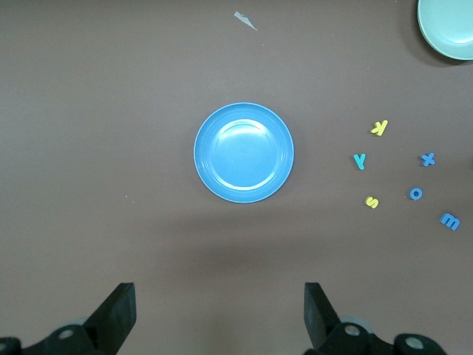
The Euclidean distance from the gripper fingertips to the blue plate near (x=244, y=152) is 43.4 cm.
